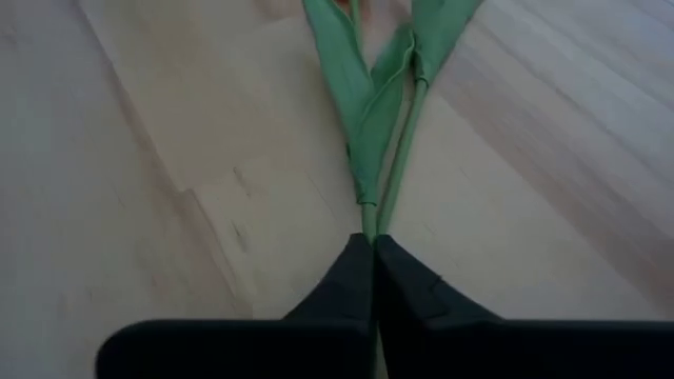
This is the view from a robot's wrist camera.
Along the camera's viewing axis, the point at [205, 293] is 10 cm out.
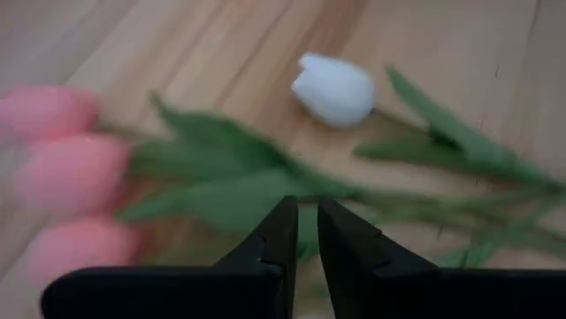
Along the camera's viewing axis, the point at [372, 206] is 15 cm out.
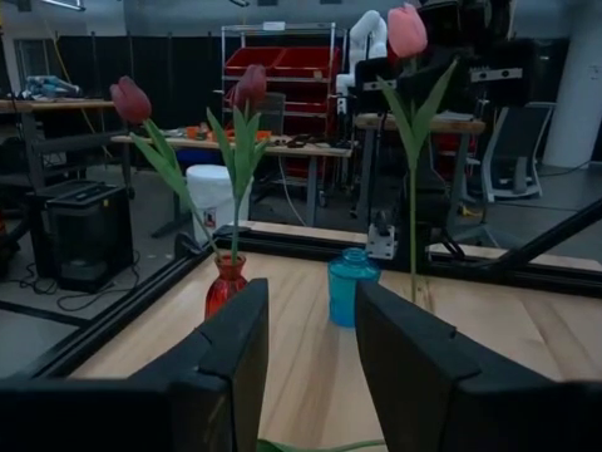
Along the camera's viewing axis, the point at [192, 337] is 7 cm out.
